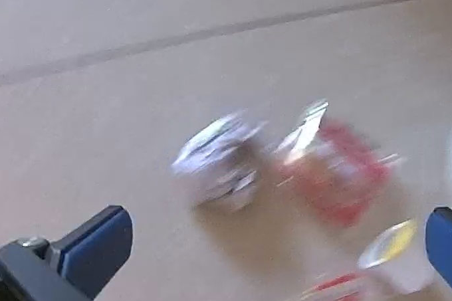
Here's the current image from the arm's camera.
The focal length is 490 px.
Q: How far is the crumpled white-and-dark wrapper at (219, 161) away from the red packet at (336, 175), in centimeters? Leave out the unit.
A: 9.4
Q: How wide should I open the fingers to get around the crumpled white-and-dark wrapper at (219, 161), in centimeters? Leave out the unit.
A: 6.7
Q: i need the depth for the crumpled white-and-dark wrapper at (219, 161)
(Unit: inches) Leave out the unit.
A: 15.0
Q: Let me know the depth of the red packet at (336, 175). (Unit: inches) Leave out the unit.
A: 15.5
